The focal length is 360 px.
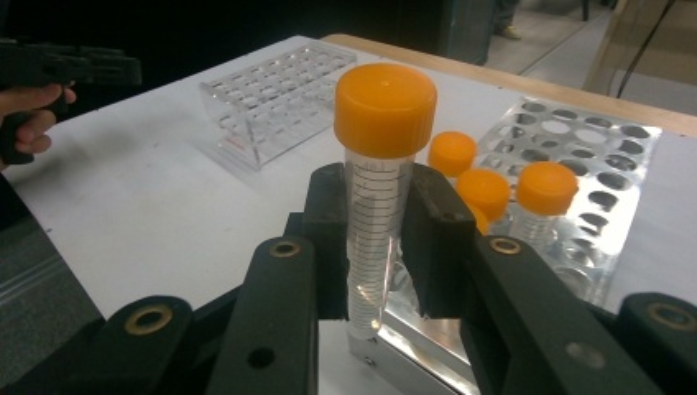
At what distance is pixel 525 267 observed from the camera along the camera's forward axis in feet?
0.22

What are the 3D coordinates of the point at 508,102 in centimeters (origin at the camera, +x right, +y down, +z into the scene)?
(20.2, -11.9, 44.8)

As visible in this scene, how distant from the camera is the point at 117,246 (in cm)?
30.0

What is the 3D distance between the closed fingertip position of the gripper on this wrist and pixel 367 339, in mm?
107

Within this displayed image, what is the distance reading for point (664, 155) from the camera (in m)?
0.35

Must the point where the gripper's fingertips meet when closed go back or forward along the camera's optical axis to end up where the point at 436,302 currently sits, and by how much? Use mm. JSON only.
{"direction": "back", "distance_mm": 30}

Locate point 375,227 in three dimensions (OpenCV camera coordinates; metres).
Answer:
(0.007, 0.008, 0.088)

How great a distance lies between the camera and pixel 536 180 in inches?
5.42

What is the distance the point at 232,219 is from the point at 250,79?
0.499 feet

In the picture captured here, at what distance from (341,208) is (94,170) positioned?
408 millimetres

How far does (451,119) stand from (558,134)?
0.575 feet

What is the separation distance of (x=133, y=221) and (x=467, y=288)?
32.7 centimetres

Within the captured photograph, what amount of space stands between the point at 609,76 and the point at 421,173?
166.8 cm

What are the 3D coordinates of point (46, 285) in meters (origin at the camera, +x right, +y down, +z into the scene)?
(-0.931, 0.273, 1.096)

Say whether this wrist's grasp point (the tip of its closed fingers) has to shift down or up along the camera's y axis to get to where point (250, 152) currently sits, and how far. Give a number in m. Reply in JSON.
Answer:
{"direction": "up", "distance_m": 0.051}

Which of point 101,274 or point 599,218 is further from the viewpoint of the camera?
point 101,274

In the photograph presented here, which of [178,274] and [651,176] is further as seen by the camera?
[651,176]

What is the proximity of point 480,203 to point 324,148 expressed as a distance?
0.902 ft

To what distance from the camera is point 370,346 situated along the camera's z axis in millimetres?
194

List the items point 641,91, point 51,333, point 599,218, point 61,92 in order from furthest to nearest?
point 641,91, point 51,333, point 61,92, point 599,218

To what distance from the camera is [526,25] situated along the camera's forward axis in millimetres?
2847

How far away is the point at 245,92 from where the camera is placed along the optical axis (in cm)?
34.7

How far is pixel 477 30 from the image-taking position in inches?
72.99

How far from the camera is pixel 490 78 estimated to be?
549 mm

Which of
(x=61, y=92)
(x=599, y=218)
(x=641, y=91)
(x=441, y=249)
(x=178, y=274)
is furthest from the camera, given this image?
(x=641, y=91)

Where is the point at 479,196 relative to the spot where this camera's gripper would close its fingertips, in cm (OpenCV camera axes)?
(4.0, -0.7, 2.2)

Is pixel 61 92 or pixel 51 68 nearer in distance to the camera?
pixel 51 68
